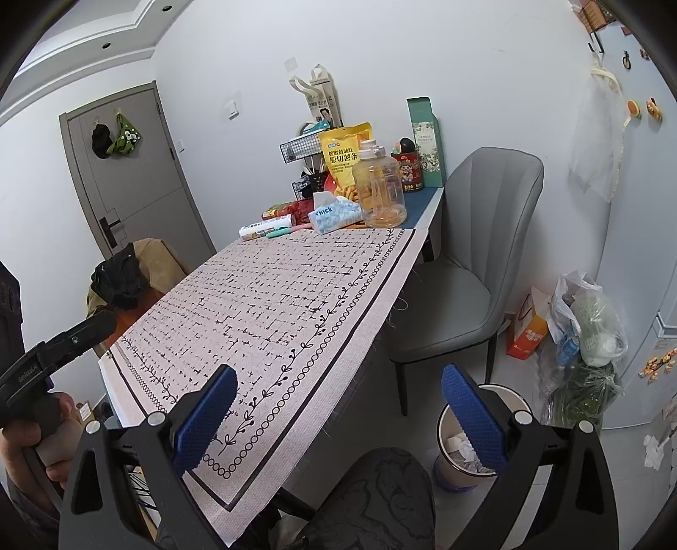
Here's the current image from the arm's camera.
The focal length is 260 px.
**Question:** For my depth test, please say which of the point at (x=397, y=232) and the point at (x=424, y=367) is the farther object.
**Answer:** The point at (x=424, y=367)

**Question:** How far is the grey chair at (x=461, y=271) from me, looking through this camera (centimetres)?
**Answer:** 90.9 centimeters

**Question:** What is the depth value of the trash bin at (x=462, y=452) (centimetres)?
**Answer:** 58.7 centimeters

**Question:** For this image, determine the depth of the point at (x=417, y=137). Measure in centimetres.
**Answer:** 79.3 centimeters

